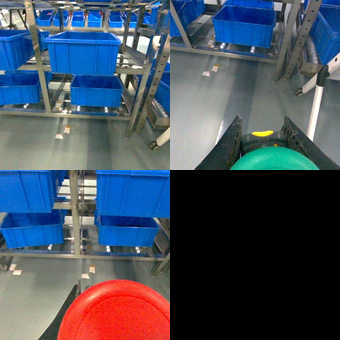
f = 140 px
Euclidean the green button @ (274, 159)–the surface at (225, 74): 120 cm
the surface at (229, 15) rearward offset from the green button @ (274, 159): 113 cm
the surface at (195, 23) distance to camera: 150 cm
